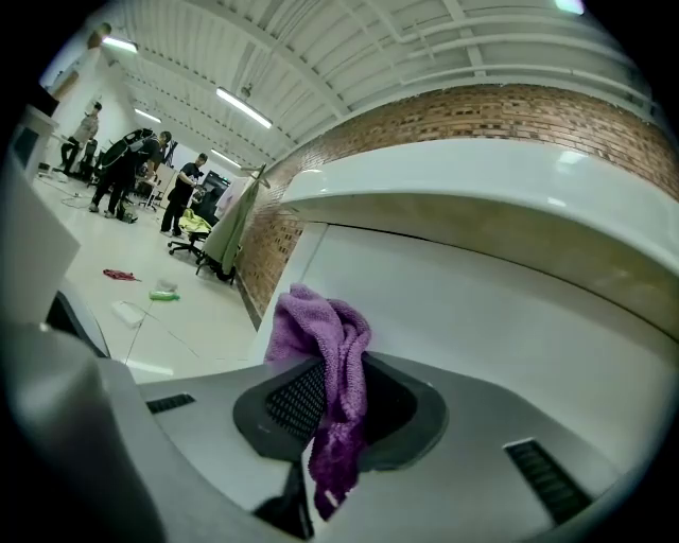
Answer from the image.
Give an estimate of the distance between the white panel at (447, 309) and the cloth at (345, 361). [centimetres] Return JSON.
=> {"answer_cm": 6.8}
Checking: how far is the white panel at (447, 309) from my camera right now? [centimetres] Return JSON.
=> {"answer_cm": 7.9}
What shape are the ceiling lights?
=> Long and thin
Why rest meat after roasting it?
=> Resting lets the juices settle back through the meat so it stays moist when cut.
What distance separates the cloth at (345, 361) from the camera? [centimetres] Return JSON.
=> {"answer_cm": 9.2}
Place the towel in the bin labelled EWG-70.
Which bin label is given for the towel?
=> EWG-70
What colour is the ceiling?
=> White
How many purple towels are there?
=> One
